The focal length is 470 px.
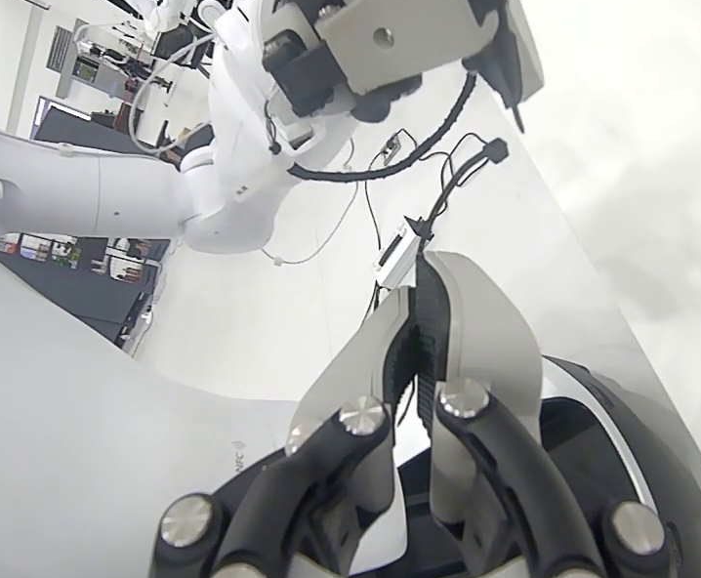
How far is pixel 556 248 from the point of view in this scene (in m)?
1.19

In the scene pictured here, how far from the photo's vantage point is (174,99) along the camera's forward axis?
4742 millimetres

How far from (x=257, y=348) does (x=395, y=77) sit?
7.937 feet

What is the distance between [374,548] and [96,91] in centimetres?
559.9

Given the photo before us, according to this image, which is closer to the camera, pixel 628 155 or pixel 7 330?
pixel 7 330

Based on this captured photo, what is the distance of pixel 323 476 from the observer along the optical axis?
7.7 centimetres

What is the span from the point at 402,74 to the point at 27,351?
319 millimetres

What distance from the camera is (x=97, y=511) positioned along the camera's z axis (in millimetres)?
322

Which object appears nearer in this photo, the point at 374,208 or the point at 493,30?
the point at 493,30

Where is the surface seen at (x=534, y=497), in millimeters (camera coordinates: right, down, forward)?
(28, 31, 66)

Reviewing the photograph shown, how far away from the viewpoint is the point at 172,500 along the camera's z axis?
366 millimetres

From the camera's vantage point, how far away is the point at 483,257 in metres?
1.39

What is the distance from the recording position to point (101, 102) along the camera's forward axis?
494.2 centimetres

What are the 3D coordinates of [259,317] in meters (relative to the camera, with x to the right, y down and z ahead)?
(-0.449, 0.149, 2.549)

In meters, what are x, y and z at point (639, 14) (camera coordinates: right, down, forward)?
(0.274, -0.260, 0.406)

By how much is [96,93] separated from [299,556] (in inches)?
229.77

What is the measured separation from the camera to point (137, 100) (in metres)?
4.86

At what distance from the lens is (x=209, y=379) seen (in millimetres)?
2894

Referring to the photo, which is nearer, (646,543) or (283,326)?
(646,543)

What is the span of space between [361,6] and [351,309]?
1.74 metres

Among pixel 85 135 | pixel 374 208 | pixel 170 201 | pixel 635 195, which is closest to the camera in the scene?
pixel 635 195

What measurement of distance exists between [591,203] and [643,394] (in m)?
0.72

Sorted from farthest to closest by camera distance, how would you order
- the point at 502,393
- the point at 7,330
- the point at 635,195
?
the point at 635,195
the point at 7,330
the point at 502,393
